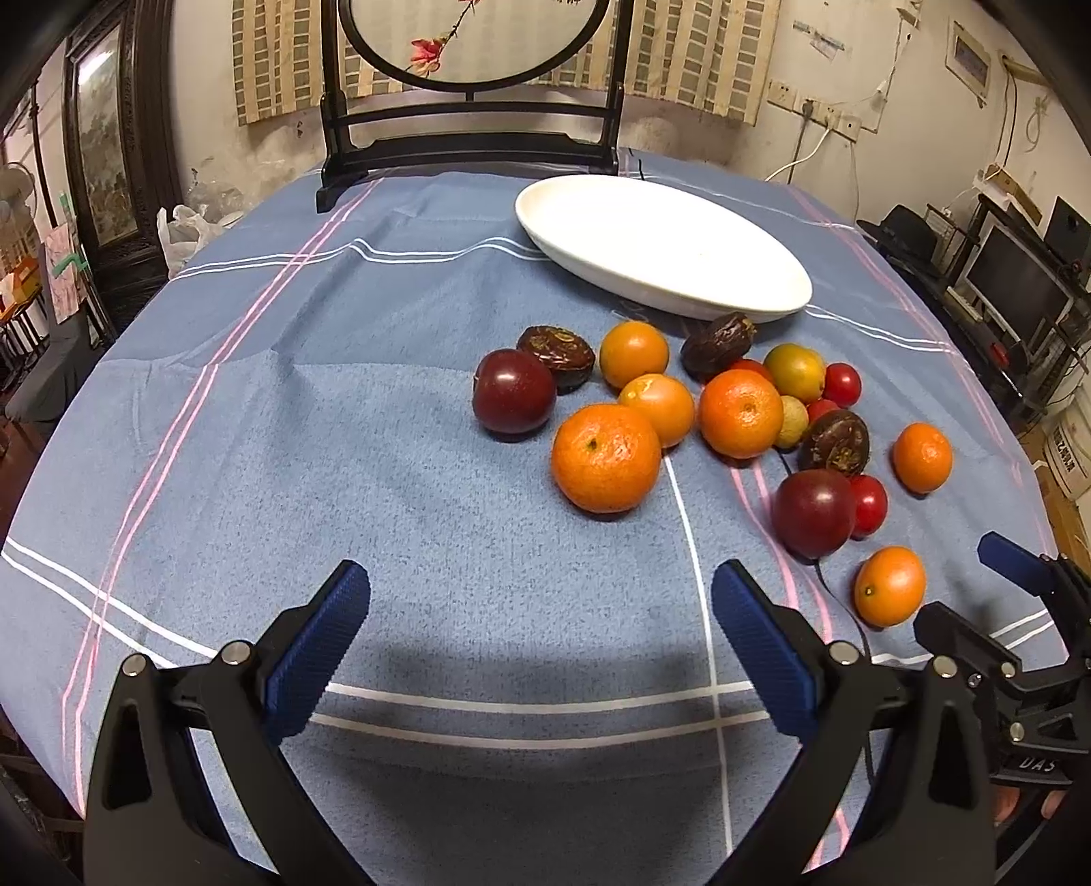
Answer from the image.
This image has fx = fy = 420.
Question: gripper aperture needed for the small orange at (604, 463)?
Answer: 4.2 cm.

Question: Which one is farther, camera-wise: the small orange at (604, 463) or the white plate at (661, 247)?
Answer: The white plate.

